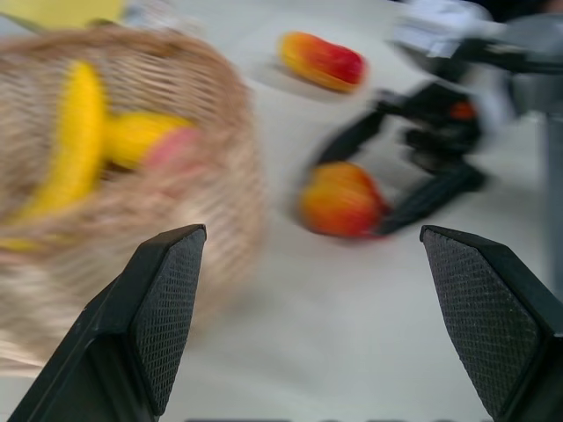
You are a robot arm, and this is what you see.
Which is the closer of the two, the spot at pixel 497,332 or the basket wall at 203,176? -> the spot at pixel 497,332
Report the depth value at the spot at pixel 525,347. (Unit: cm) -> 6.1 cm
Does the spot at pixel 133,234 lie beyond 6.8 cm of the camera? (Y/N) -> Y
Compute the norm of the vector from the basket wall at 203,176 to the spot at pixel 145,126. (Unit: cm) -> 12.7 cm
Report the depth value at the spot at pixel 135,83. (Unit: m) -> 0.248 m
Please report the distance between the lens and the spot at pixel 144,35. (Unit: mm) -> 222 mm
